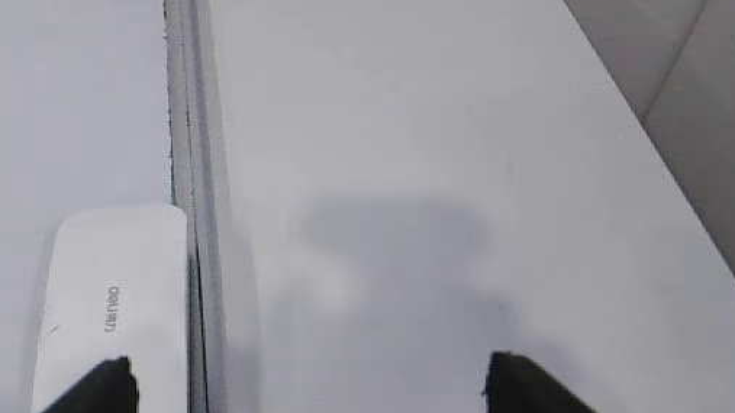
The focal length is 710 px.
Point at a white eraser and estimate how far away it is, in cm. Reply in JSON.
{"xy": [118, 270], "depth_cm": 32.0}
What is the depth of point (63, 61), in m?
0.456
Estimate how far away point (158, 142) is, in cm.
41.1
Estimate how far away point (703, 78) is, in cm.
53.4
